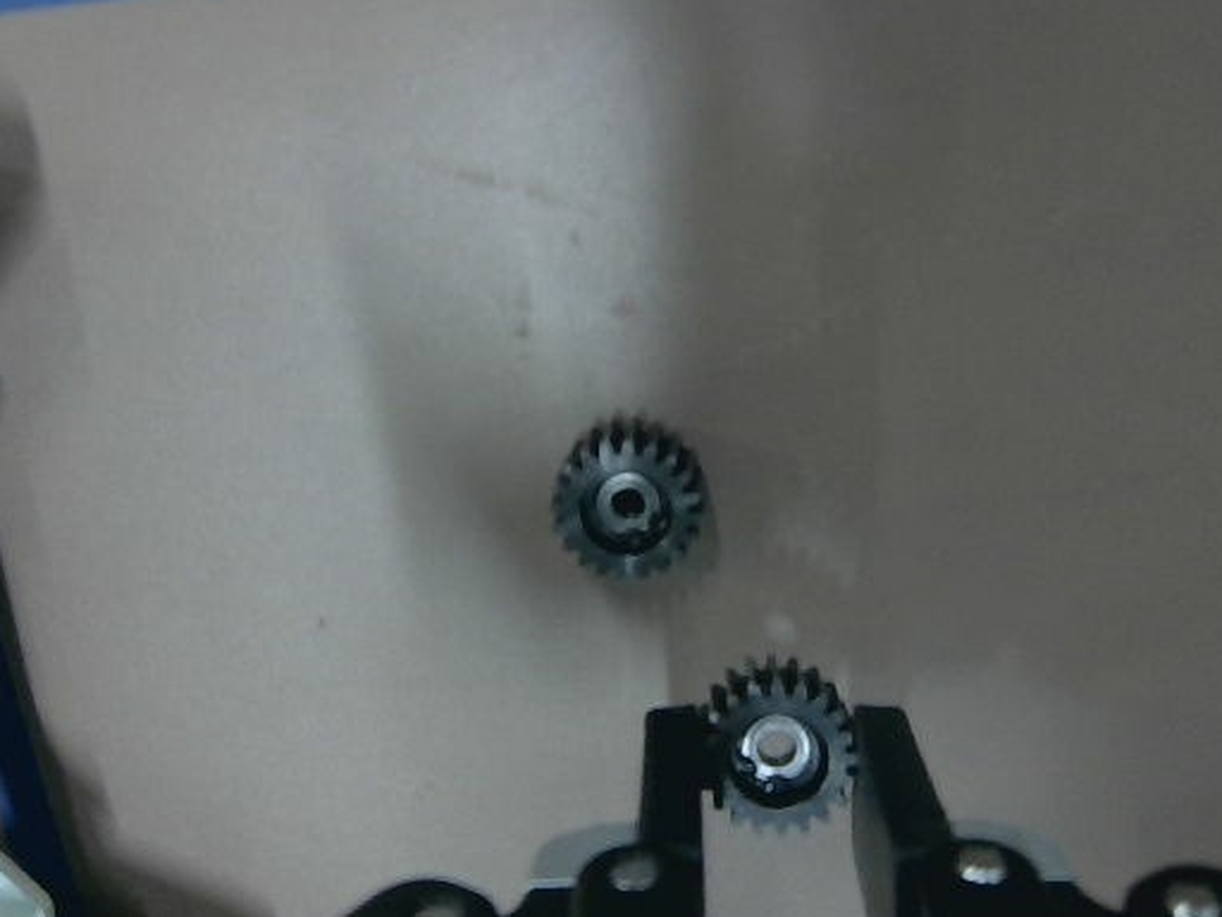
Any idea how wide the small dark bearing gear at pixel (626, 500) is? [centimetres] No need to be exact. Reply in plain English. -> Something like 2 cm.
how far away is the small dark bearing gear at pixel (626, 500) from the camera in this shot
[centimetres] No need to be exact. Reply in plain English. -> 16 cm from the camera.
